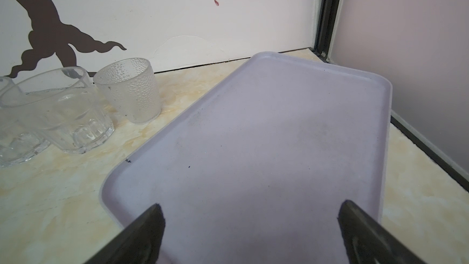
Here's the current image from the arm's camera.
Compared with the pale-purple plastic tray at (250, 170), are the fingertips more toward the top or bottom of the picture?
bottom
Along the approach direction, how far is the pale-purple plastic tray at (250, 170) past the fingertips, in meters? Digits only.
0.100
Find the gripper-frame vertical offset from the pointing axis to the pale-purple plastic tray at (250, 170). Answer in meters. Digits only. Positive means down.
0.072
